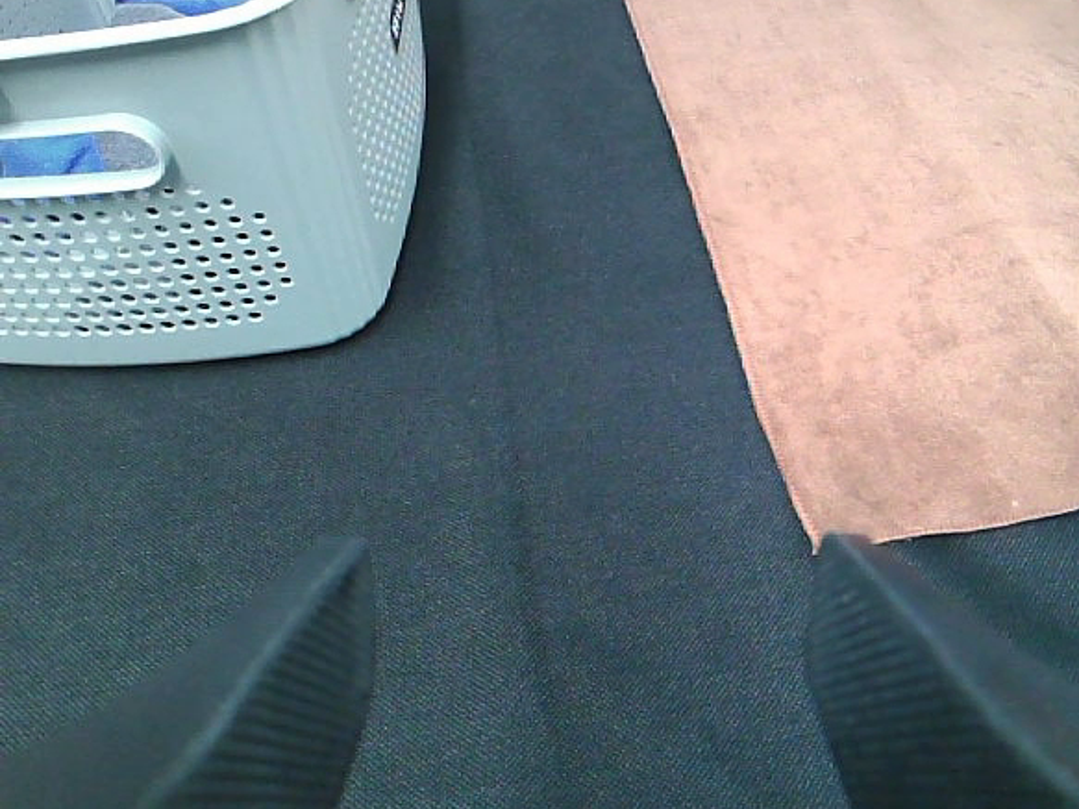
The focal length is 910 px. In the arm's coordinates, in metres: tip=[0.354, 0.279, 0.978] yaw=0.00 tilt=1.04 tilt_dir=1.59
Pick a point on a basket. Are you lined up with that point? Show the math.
Basket: at (206, 200)
Where the gripper would land, going straight down: below the image
Offset right in the image: about -0.157 m
Offset up in the image: about 0.238 m
Image right, in the arm's axes = (cos(yaw), sin(yaw)) = (cos(0.00), sin(0.00)) = (1.000, 0.000)
Image up, in the arm's axes = (-sin(yaw), cos(yaw)) = (0.000, 1.000)
Move = offset right * image right + offset up * image up = -0.157 * (1.000, 0.000) + 0.238 * (0.000, 1.000) = (-0.157, 0.238) m
Target = tip + move = (0.354, 0.279) + (-0.157, 0.238) = (0.197, 0.517) m
Distance to move = sqrt((-0.157)^2 + 0.238^2) = 0.285 m
Lined up (within 0.02 m)? 0.285 >= 0.02, so no
